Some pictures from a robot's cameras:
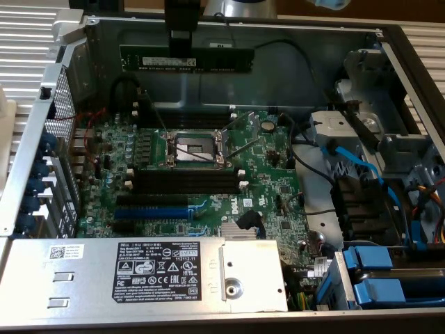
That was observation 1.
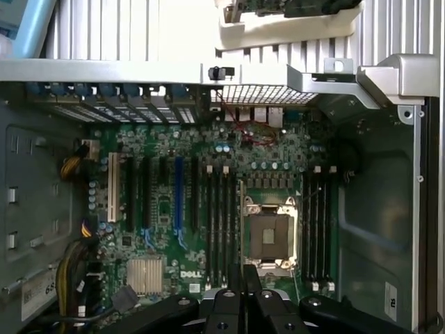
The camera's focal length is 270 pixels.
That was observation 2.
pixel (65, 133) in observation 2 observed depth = 0.306 m
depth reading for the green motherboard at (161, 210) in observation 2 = 0.353 m
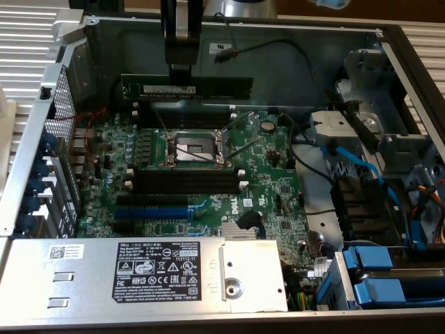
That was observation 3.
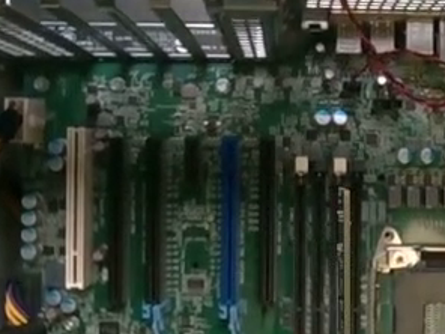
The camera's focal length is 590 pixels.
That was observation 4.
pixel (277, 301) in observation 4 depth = 0.329 m
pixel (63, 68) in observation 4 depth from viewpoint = 0.343 m
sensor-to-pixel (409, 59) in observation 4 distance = 0.318 m
